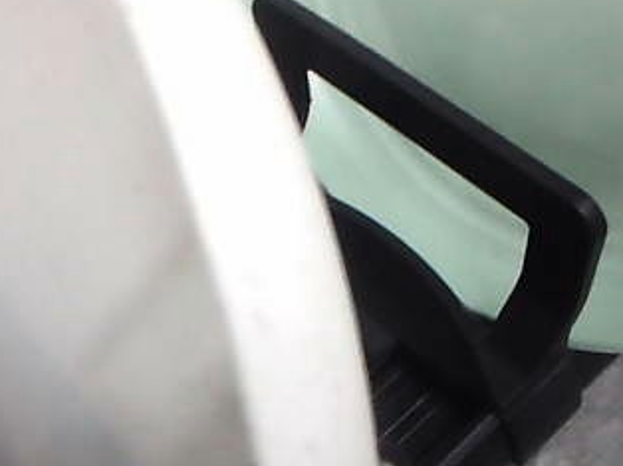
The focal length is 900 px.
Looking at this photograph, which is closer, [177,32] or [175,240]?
[177,32]

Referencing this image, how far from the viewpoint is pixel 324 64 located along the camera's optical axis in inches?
8.82

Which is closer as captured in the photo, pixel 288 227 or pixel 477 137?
pixel 288 227

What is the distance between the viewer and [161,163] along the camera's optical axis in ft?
0.444

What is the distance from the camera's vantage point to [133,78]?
134 millimetres

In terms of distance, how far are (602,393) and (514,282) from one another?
0.051 m

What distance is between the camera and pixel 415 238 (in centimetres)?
24.3

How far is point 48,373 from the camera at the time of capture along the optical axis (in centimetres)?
18.2

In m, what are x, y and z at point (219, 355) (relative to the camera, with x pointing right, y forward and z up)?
(-0.014, 0.139, -0.019)

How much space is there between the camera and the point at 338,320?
78 mm

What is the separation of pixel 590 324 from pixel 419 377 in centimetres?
4.5

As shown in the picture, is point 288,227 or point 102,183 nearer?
point 288,227

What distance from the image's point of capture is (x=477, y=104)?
0.242 m

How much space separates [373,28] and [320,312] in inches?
7.33

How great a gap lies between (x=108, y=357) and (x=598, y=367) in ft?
0.439

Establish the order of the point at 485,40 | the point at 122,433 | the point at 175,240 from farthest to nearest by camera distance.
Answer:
the point at 485,40, the point at 122,433, the point at 175,240

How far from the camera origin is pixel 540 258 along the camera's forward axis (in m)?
0.200

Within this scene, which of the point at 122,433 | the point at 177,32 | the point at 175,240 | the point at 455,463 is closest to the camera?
the point at 177,32

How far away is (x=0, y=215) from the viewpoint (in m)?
0.180

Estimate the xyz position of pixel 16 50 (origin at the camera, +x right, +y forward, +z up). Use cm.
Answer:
(-5.0, 15.6, 3.1)

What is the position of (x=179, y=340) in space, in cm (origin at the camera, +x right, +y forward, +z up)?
(-2.1, 14.5, -1.7)

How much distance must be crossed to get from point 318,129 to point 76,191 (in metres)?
0.115

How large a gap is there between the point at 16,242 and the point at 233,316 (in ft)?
0.390
